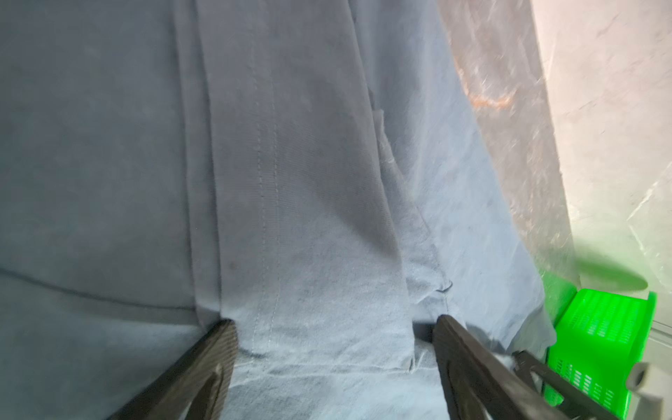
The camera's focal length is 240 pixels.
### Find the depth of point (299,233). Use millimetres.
100 mm.

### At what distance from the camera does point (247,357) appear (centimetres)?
9.7 cm.

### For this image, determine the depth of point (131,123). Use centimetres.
7.4 cm.

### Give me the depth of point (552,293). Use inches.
15.3 in.

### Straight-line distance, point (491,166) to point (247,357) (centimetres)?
20.8 cm.

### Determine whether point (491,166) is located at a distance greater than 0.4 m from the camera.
No.

